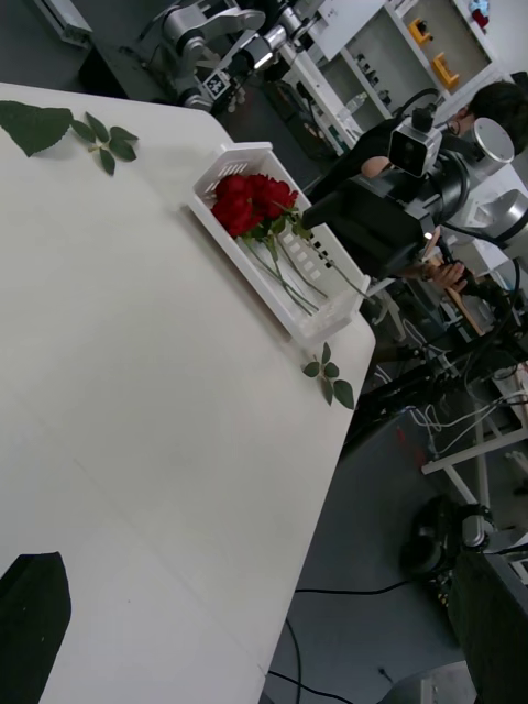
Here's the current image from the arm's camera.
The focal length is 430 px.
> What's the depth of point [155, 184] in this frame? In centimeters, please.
72.3
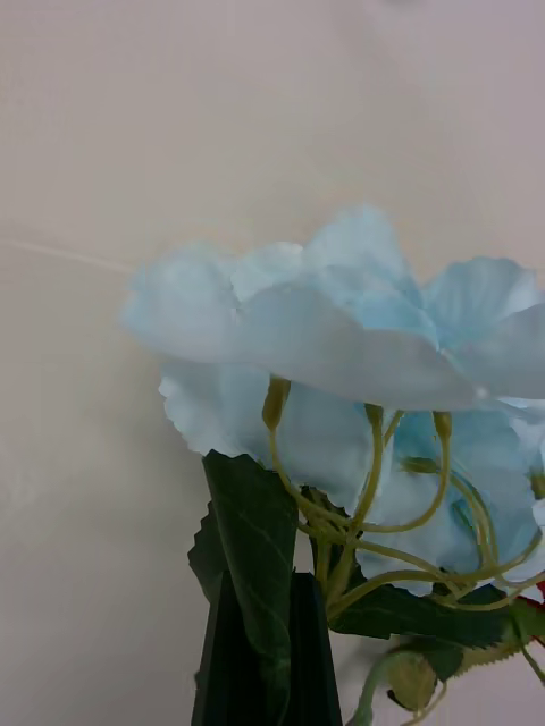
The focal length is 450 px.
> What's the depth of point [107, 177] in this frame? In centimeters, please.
16.0
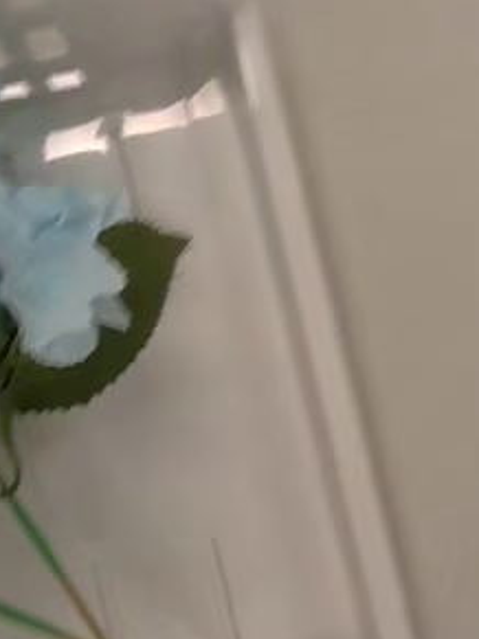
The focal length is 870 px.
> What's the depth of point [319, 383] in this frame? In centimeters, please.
35.1
